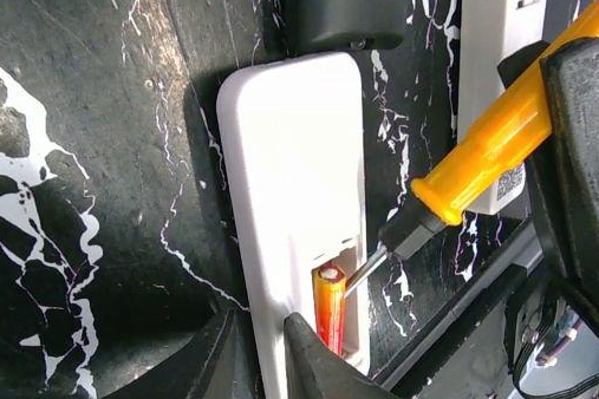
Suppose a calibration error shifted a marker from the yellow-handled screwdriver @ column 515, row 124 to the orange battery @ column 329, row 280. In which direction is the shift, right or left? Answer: left
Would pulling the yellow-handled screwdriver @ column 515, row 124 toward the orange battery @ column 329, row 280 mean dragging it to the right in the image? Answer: no
